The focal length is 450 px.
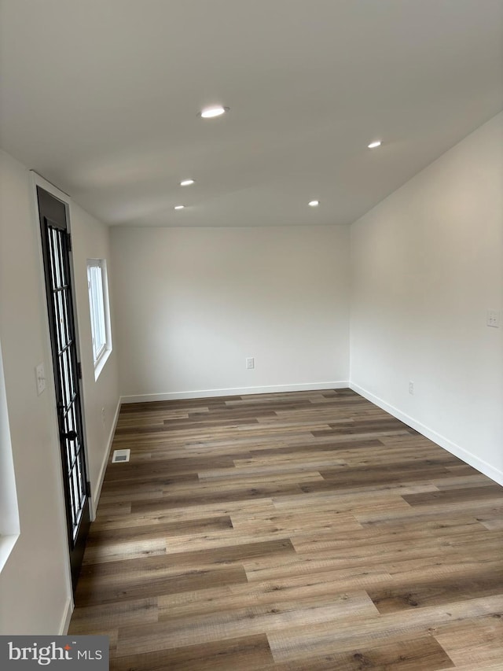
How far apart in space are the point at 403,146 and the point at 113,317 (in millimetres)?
3628

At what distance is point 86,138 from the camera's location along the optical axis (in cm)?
196

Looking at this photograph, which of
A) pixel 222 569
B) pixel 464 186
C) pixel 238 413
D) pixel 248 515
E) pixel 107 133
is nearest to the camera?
pixel 107 133

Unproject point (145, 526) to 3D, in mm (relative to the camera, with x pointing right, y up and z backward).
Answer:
(-689, -1245, -2939)

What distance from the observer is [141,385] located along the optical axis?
18.9ft

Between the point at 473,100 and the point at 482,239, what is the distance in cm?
102

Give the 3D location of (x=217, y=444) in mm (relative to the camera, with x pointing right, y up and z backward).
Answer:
(-327, -1046, -4316)

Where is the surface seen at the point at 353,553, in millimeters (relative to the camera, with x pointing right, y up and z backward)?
(593, -1267, -2625)

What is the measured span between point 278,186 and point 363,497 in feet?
9.05

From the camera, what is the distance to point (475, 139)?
11.4ft

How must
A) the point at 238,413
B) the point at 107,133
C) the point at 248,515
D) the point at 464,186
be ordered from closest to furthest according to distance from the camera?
the point at 107,133, the point at 248,515, the point at 464,186, the point at 238,413

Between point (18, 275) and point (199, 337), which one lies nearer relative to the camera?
point (18, 275)

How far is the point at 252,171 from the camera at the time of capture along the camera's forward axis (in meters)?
3.54

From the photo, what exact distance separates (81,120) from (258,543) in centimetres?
242

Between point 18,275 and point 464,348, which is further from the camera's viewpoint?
point 464,348

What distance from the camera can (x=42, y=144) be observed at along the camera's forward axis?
5.82ft

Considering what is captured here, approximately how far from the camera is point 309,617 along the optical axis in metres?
2.14

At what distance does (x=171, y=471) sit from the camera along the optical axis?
147 inches

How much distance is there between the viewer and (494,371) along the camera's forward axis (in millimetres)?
3375

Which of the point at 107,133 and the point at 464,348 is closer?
the point at 107,133

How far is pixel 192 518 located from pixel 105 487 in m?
0.87

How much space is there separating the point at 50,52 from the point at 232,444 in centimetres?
357

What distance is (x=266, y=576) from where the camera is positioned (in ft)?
8.01
